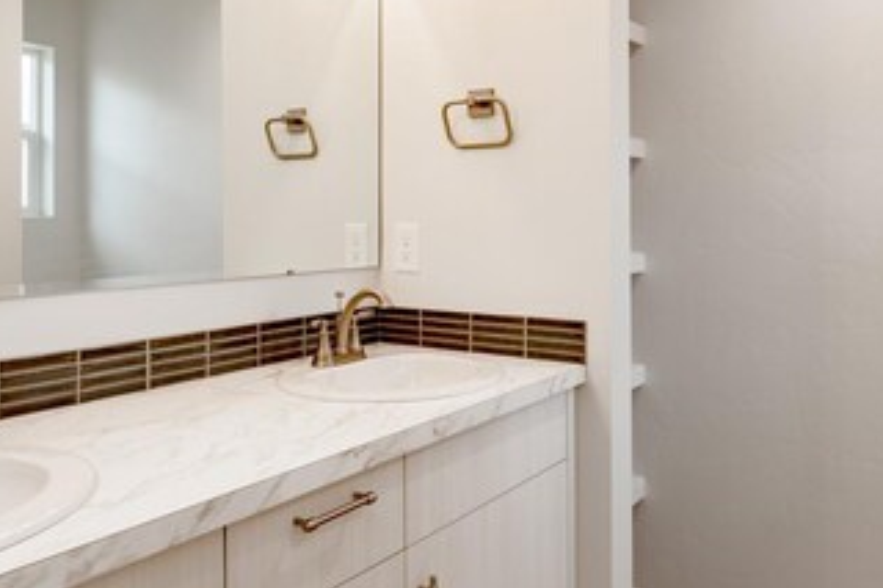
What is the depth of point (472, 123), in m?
1.95
